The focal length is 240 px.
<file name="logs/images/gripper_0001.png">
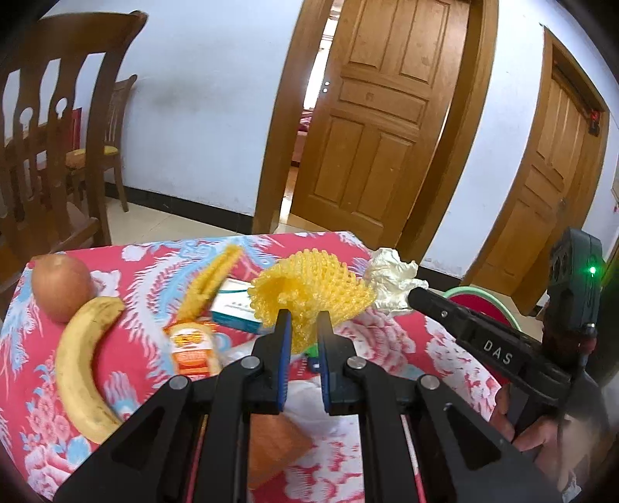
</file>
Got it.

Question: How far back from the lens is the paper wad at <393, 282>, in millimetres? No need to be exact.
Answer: Around 202 mm.

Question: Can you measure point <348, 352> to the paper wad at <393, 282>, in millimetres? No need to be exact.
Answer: Straight line: 134 mm.

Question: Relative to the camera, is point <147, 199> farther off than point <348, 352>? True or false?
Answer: true

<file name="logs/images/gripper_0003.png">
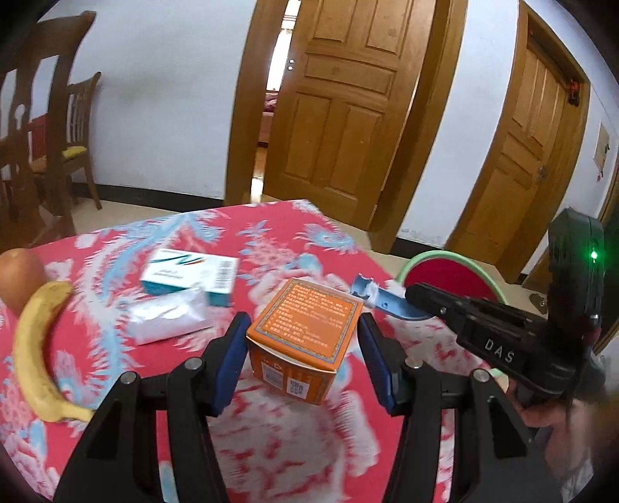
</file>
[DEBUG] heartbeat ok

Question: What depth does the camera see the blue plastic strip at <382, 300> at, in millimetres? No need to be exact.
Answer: Somewhere near 180 mm.

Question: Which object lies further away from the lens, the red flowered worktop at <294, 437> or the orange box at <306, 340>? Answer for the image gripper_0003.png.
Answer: My answer is the red flowered worktop.

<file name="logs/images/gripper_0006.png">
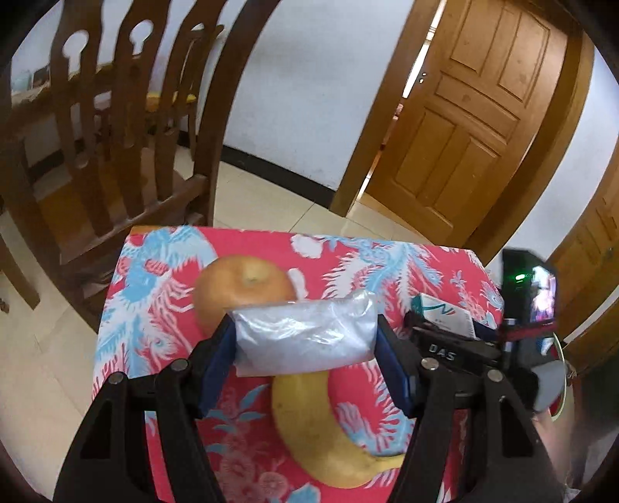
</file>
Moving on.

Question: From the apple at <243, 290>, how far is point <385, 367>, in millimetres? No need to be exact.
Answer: roughly 92 mm

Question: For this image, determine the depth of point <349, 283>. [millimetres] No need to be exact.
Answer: Close to 252 mm.

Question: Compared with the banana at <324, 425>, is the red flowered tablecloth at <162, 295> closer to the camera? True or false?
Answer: false

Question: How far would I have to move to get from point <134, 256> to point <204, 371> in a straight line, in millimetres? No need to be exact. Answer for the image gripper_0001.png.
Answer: Just about 197 mm.

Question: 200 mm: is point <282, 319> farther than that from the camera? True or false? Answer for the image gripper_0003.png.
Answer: false

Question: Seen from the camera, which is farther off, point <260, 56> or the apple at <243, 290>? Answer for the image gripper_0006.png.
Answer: Probably point <260, 56>.

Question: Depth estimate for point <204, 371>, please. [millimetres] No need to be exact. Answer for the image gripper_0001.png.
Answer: I'd say 152 mm.

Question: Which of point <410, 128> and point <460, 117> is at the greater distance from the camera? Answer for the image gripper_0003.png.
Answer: Point <410, 128> sits farther back.

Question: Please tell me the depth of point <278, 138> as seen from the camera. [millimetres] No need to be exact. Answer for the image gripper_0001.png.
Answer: Approximately 1058 mm.

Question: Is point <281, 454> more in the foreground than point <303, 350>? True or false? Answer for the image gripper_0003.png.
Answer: false

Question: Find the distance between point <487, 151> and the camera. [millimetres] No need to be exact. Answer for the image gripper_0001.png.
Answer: It's 879 mm away.

